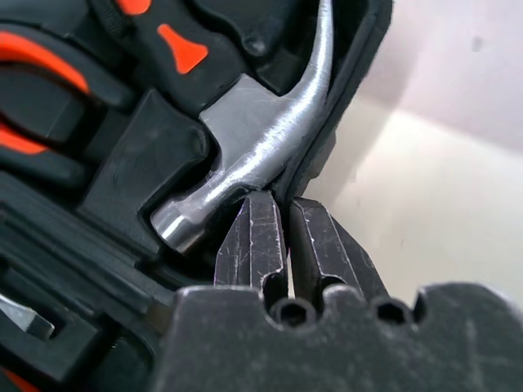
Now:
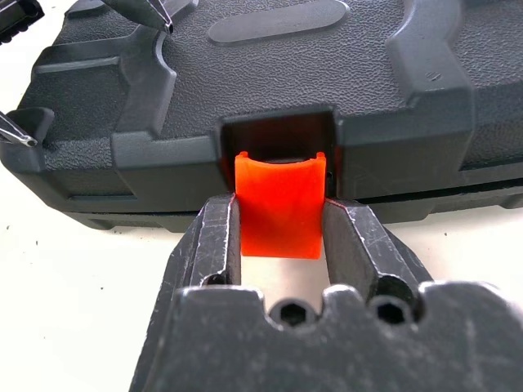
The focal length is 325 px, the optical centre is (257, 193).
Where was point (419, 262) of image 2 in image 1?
on the gripper
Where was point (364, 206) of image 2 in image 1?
on the gripper
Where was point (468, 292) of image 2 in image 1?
on the gripper
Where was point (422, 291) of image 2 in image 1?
on the gripper
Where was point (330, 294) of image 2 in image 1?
on the gripper
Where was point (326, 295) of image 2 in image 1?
on the gripper
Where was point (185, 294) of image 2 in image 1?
on the gripper
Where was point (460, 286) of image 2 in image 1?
on the gripper
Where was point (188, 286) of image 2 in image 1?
on the gripper
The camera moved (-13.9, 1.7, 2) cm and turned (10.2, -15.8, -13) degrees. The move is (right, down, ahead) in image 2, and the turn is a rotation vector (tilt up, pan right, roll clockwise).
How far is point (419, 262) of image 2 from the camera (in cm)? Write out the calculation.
In image 1: it moves with the camera, so can't triangulate
Estimated depth ≈ 6.8 cm
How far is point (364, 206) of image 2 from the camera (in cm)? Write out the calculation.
In image 1: it moves with the camera, so can't triangulate
Estimated depth ≈ 8.9 cm
